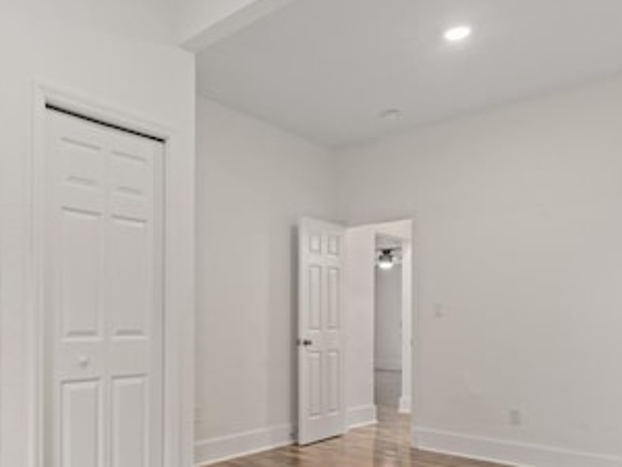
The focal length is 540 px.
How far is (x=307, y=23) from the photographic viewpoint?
3.57 meters

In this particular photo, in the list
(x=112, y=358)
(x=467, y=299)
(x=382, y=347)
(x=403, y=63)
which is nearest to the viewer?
(x=112, y=358)

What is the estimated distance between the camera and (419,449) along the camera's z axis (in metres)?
4.99

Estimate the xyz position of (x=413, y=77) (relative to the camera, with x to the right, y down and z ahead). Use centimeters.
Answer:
(71, -113, 447)

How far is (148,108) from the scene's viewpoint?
116 inches

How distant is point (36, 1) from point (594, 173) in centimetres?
411

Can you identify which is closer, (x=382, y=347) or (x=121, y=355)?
(x=121, y=355)

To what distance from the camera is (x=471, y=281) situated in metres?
5.09

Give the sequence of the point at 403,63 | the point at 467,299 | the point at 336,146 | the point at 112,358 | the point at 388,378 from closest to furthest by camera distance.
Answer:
1. the point at 112,358
2. the point at 403,63
3. the point at 467,299
4. the point at 336,146
5. the point at 388,378

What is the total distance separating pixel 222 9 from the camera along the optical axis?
9.76 feet

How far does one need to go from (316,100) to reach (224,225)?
1.28m

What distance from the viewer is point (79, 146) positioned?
262 centimetres

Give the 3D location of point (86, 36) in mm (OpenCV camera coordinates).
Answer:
(-1135, -964, 2686)

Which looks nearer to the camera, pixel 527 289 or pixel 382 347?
pixel 527 289

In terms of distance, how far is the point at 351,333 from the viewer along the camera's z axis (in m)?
6.01

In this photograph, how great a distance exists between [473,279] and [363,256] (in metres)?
1.62

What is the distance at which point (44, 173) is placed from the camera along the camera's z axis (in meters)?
2.38

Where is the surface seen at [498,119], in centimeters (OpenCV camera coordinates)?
(153, -92, 516)

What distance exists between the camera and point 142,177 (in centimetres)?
290

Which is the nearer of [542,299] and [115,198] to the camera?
[115,198]

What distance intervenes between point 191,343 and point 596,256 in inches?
130

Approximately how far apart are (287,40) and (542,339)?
310cm

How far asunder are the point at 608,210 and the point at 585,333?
94 centimetres
